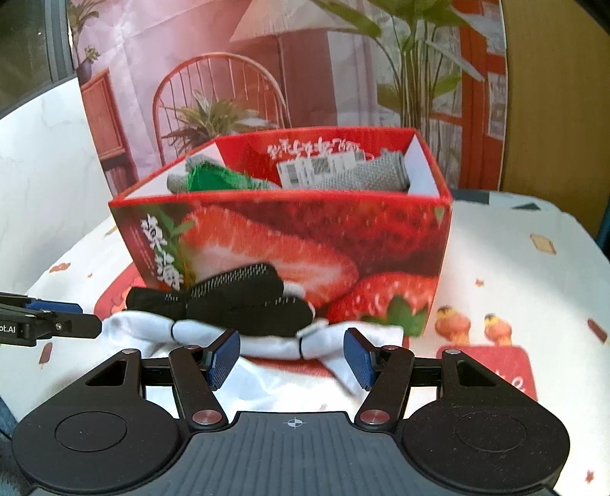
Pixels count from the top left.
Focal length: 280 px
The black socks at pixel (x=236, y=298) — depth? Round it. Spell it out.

twenty-three centimetres

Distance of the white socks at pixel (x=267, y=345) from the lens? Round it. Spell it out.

twenty-three centimetres

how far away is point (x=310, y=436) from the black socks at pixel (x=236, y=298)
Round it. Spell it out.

eighteen centimetres

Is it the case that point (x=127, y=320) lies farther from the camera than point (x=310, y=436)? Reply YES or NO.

YES

